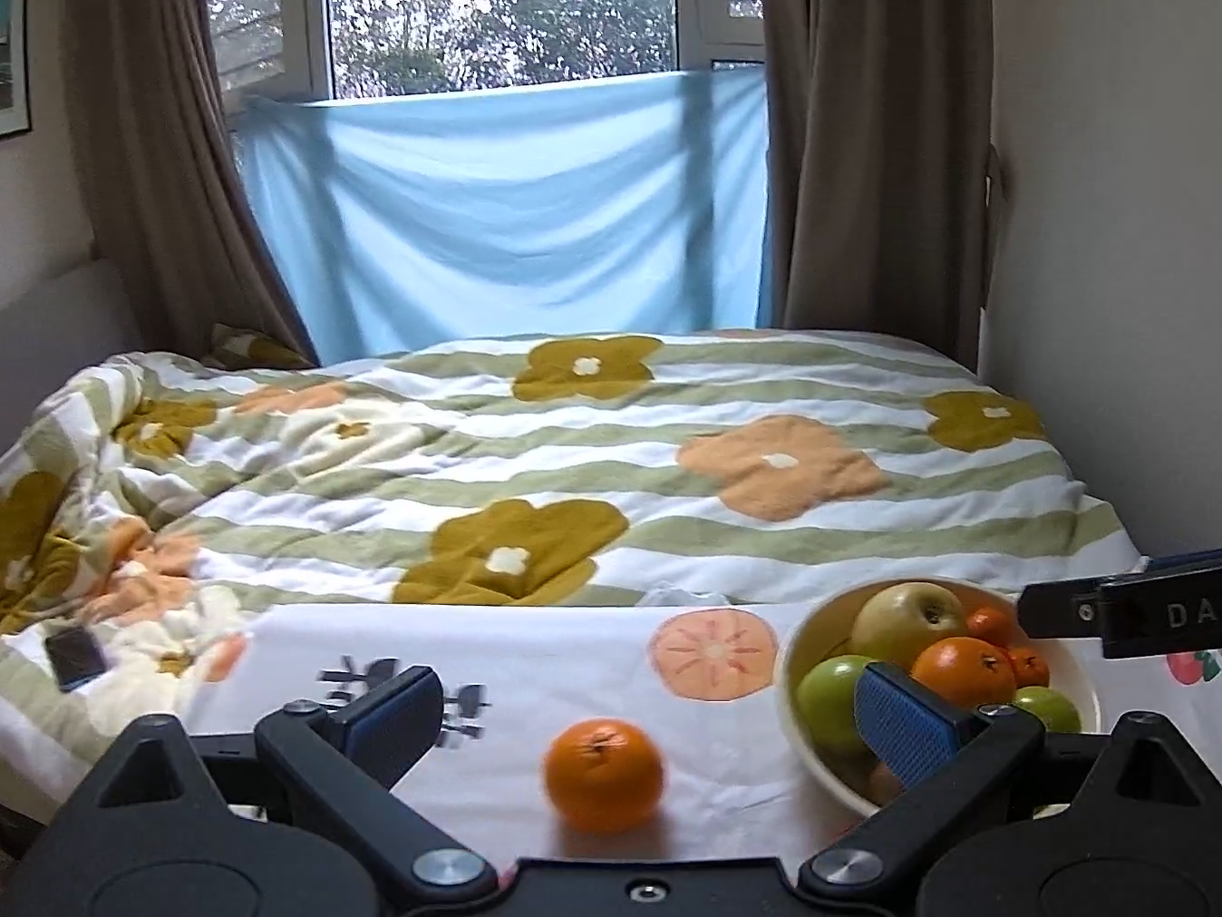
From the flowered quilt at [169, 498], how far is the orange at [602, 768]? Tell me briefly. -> Around 1.01 meters, point to point.
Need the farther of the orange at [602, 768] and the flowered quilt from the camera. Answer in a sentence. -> The more distant is the flowered quilt.
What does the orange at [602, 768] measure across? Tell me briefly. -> About 0.06 meters.
